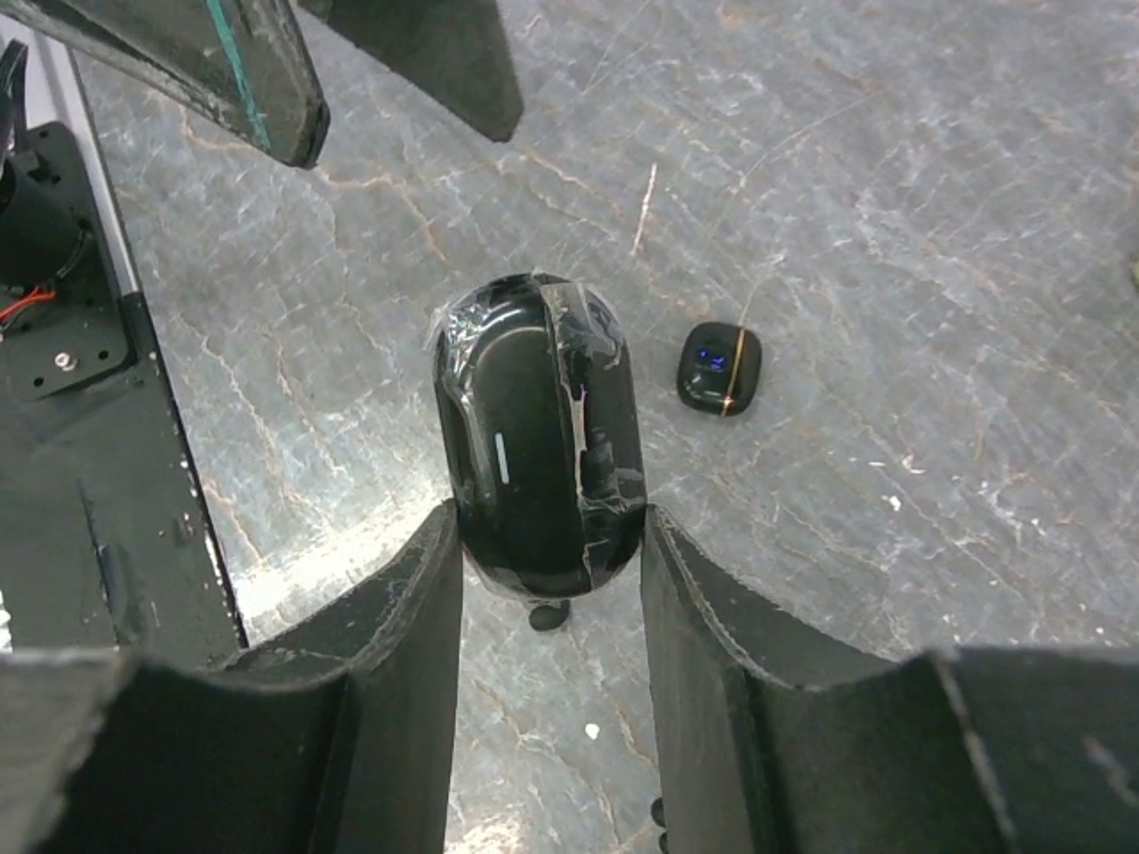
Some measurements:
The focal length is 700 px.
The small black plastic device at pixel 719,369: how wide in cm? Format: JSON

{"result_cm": 4.4}

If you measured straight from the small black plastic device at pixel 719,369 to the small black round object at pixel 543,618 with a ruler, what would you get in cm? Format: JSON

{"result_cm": 16.4}

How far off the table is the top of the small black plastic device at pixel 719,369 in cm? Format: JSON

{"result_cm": 2.3}

